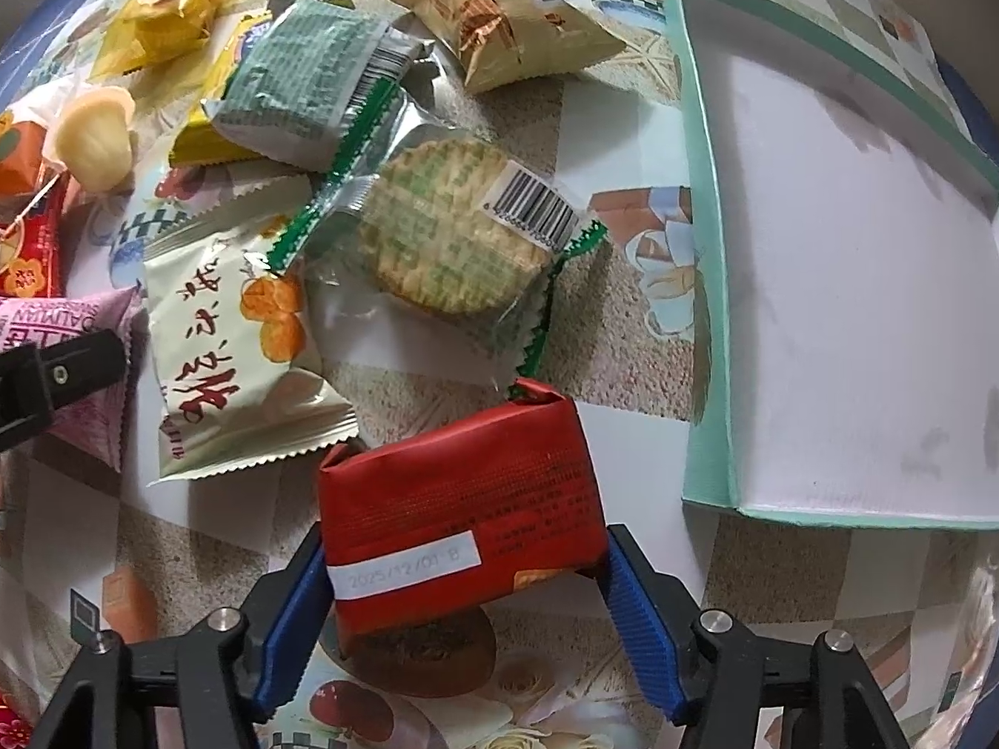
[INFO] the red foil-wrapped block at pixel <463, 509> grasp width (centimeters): 4.1
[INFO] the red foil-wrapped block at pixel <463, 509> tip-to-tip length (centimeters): 6.4
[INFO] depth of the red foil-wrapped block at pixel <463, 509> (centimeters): 9.7
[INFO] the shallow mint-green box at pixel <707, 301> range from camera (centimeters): 10.9
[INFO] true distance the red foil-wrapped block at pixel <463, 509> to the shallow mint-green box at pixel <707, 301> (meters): 0.085
